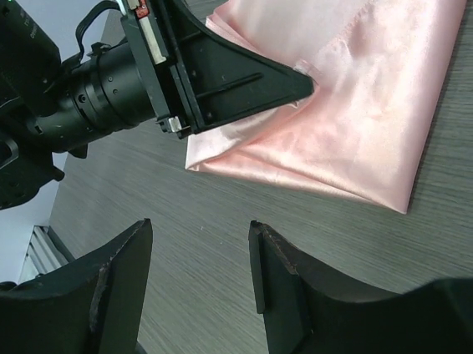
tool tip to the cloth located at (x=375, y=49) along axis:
16.8 cm
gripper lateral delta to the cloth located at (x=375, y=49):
Right by 13.5 cm
